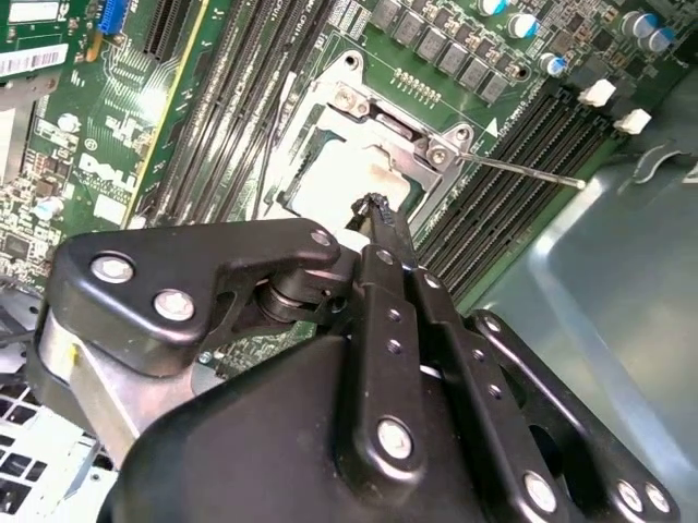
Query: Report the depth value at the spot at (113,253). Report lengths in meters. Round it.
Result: Somewhere near 0.08 meters.
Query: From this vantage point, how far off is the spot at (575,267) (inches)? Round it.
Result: 7 inches from the camera.
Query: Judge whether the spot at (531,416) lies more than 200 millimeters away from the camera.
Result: nope
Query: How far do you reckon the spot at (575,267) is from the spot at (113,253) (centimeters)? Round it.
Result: Approximately 18 centimeters.
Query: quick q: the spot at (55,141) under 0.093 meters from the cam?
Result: nope
